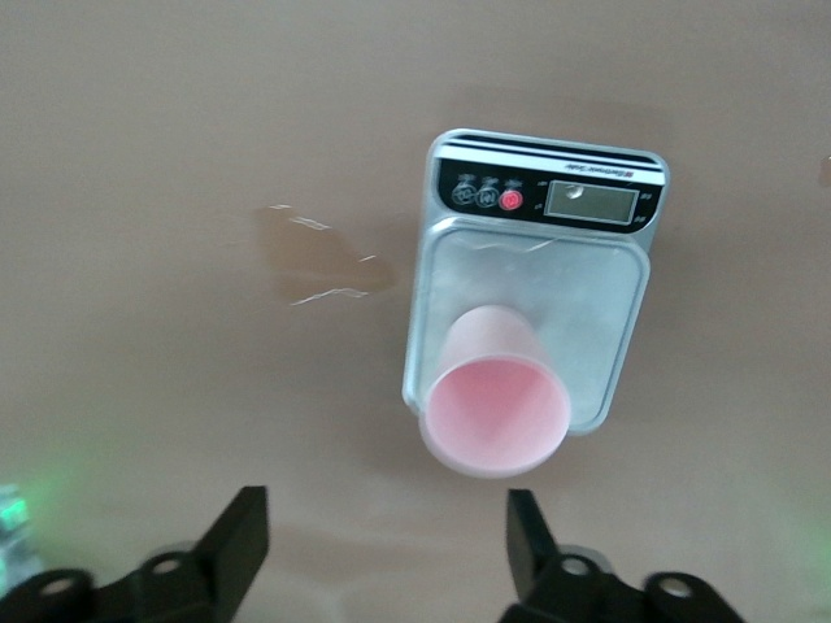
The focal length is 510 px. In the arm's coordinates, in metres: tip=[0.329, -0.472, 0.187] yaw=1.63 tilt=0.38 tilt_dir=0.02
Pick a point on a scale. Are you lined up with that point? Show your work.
Scale: at (538, 226)
Going straight down, the gripper lands at: (408, 267)
Error right in the image ≈ 0.083 m
Error up in the image ≈ 0.036 m
Image right, in the arm's axes = (cos(yaw), sin(yaw)) = (cos(1.63), sin(1.63)) = (-0.059, 0.998)
Image up, in the arm's axes = (-sin(yaw), cos(yaw)) = (-0.998, -0.059)
Move = error right × image right + error up × image up = 0.083 × (-0.059, 0.998) + 0.036 × (-0.998, -0.059) = (-0.041, 0.081) m
Goal = tip + move = (0.329, -0.472) + (-0.041, 0.081) = (0.288, -0.391) m
Distance to move = √((-0.041)² + 0.081²) = 0.091 m
Lined up (within 0.02 m)? 0.091 ≥ 0.02, so no
